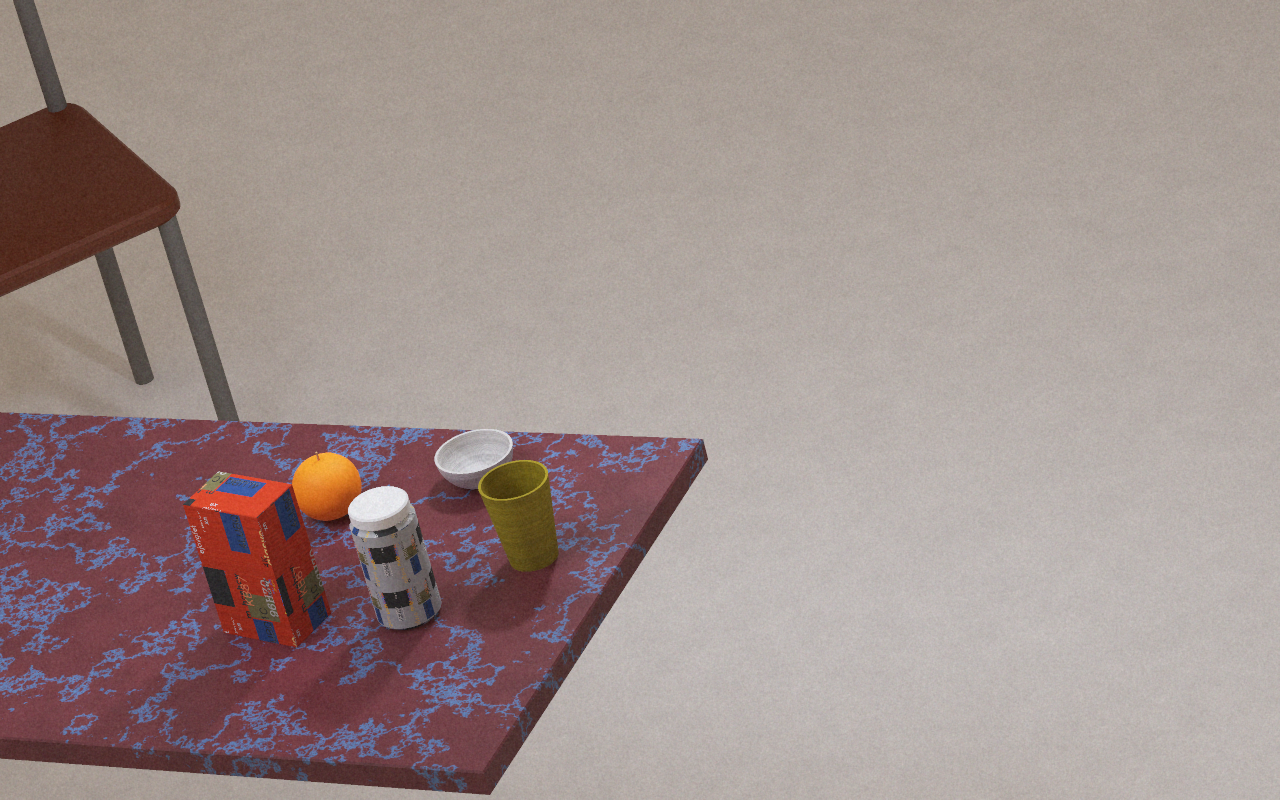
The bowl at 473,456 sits 17 ft from the camera.
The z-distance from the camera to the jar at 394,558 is 16 ft.
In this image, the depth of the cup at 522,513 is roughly 16 ft.
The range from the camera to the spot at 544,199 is 24 ft.
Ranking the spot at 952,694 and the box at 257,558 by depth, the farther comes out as the spot at 952,694.
